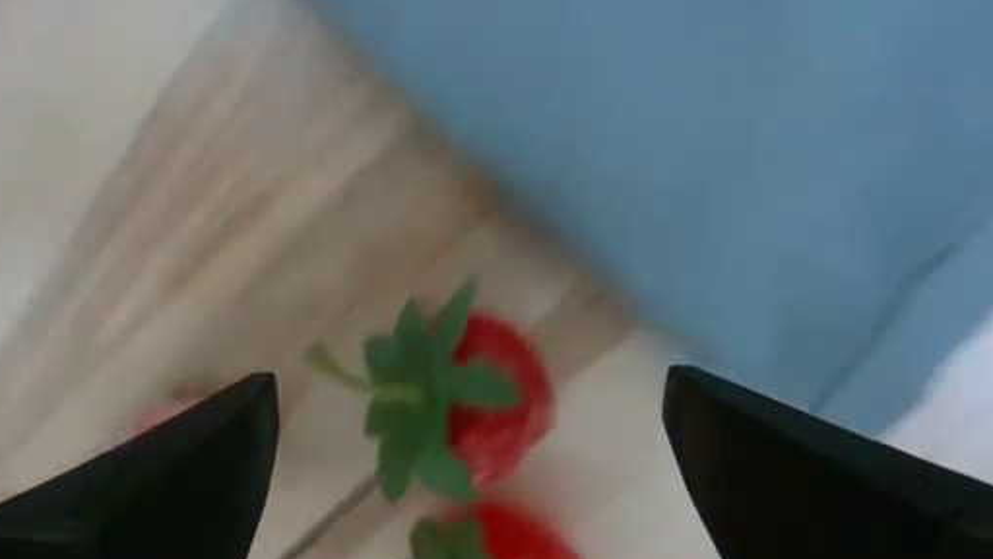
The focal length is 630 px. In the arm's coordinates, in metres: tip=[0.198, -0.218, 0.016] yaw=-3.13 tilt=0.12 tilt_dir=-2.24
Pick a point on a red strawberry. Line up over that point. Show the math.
Red strawberry: pixel (458, 389)
Going straight down, the gripper lands at: (456, 359)
Gap right in the picture ≈ 0.001 m
Gap up in the picture ≈ -0.006 m
Picture right, in the arm's axes = (cos(yaw), sin(yaw)) = (cos(-3.13), sin(-3.13)) = (-1.000, -0.012)
Picture up, in the arm's axes = (-sin(yaw), cos(yaw)) = (0.012, -1.000)
Move = gap right * picture right + gap up * picture up = 0.001 * (-1.000, -0.012) + (-0.006) * (0.012, -1.000) = (-0.001, 0.006) m
New position = tip + move = (0.198, -0.218) + (-0.001, 0.006) = (0.197, -0.212) m
Length of the move = sqrt((-0.001)^2 + 0.006^2) = 0.006 m
Lined up before moving (within 0.02 m)? 0.006 < 0.02, so yes
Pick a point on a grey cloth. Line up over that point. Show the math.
Grey cloth: pixel (736, 96)
Going straight down, the gripper lands at: (456, 359)
Gap right in the picture ≈ 0.049 m
Gap up in the picture ≈ 0.051 m
Picture right, in the arm's axes = (cos(yaw), sin(yaw)) = (cos(-3.13), sin(-3.13)) = (-1.000, -0.012)
Picture up, in the arm's axes = (-sin(yaw), cos(yaw)) = (0.012, -1.000)
Move = gap right * picture right + gap up * picture up = 0.049 * (-1.000, -0.012) + 0.051 * (0.012, -1.000) = (-0.048, -0.052) m
New position = tip + move = (0.198, -0.218) + (-0.048, -0.052) = (0.150, -0.270) m
Length of the move = sqrt((-0.048)^2 + (-0.052)^2) = 0.071 m
Lined up before moving (within 0.02 m)? 0.071 >= 0.02, so no
